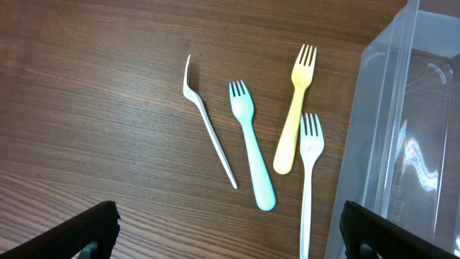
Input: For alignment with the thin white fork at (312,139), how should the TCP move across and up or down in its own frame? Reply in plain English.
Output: The alignment correction needed for the thin white fork at (312,139) in the gripper's frame is 9.3 cm to the right and 5.3 cm down.
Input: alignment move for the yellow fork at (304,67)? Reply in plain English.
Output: I'd say 9.1 cm to the right and 1.6 cm up.
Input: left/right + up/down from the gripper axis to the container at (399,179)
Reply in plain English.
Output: The sideways and vertical offset from the gripper's axis to the container at (399,179) is 19.7 cm to the right and 9.7 cm down.
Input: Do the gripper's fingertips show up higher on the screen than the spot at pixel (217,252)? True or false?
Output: True.
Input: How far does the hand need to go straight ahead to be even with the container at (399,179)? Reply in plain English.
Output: Something like 14.6 cm.
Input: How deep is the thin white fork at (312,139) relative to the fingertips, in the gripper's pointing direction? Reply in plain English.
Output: Still 16.3 cm.
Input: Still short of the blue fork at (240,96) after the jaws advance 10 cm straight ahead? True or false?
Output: true
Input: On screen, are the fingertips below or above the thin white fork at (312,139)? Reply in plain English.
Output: In the picture, the fingertips are below the thin white fork at (312,139).
